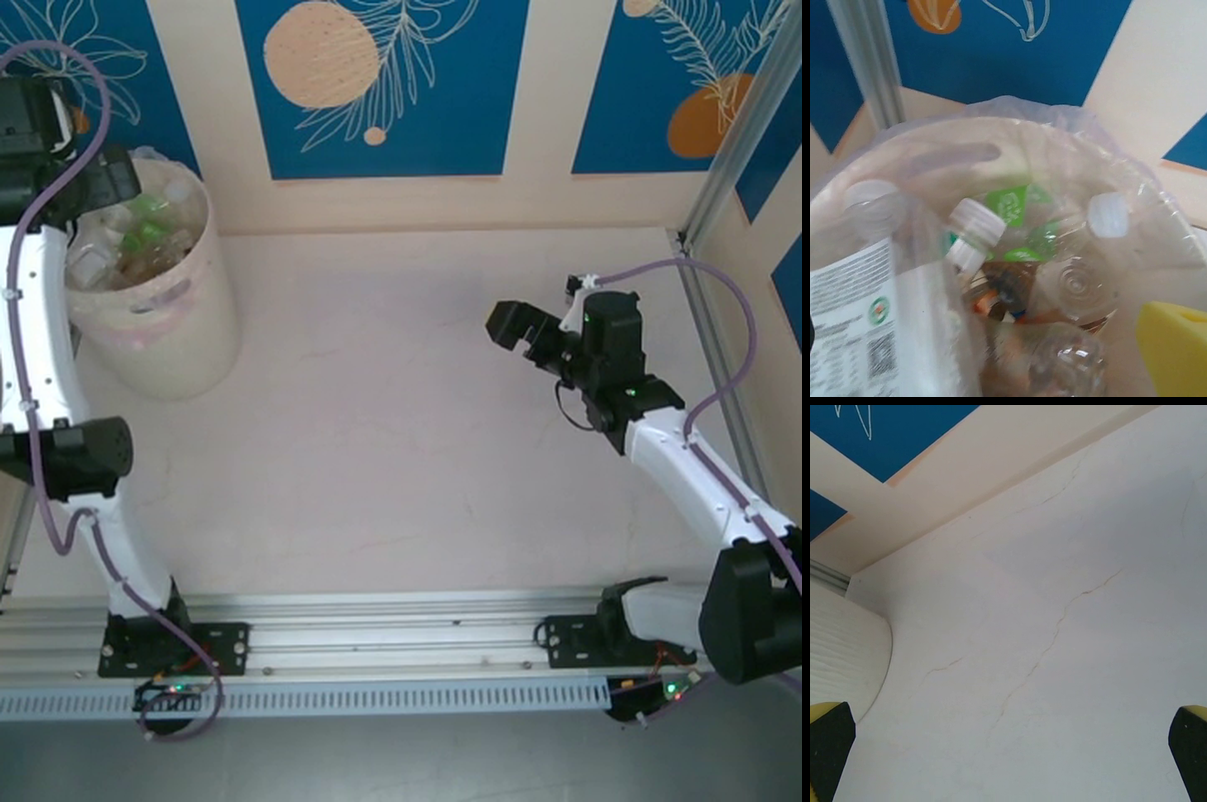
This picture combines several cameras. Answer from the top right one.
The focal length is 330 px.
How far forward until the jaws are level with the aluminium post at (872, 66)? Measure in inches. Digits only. 15.0
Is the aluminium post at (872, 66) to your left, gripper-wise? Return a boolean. true
